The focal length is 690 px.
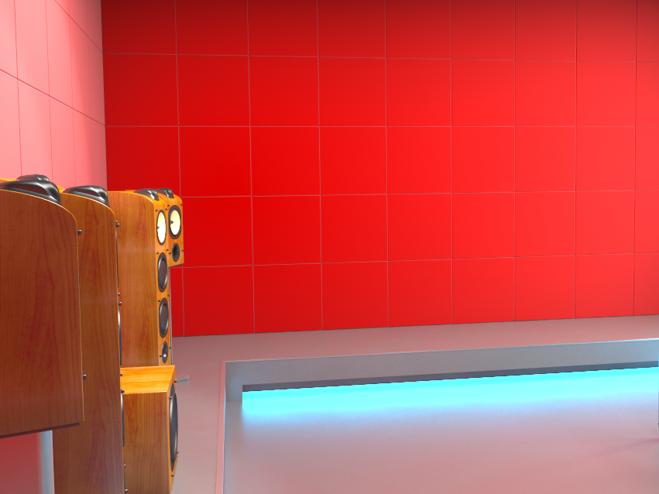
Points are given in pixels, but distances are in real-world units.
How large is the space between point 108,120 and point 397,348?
2.52 m

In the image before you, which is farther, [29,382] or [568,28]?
[568,28]

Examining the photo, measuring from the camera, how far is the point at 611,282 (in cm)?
541

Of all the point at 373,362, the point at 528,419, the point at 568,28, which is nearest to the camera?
the point at 528,419

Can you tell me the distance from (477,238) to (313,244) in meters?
1.26

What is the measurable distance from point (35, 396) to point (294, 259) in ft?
12.8

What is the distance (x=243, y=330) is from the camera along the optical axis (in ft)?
16.5

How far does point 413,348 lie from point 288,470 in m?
1.51

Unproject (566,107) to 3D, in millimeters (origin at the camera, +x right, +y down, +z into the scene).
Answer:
(1826, -1077, 5239)

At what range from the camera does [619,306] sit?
5.43 m

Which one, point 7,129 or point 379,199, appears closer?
point 7,129

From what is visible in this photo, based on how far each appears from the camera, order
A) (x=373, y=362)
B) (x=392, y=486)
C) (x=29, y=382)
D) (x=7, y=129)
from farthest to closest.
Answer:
(x=373, y=362)
(x=392, y=486)
(x=7, y=129)
(x=29, y=382)

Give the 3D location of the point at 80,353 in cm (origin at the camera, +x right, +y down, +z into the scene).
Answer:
(-42, 18, 117)

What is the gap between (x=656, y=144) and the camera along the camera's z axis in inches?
211

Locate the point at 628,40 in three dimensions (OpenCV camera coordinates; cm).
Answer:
(233, -161, 527)

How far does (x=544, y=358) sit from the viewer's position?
451 cm

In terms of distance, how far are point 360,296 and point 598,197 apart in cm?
204

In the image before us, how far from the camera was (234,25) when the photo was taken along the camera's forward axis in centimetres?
483

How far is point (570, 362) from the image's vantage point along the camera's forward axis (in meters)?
4.54

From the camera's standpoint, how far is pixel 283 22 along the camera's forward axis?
488 cm

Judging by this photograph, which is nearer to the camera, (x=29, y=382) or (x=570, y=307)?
(x=29, y=382)

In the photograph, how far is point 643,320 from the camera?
524cm

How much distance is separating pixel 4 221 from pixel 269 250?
390 centimetres
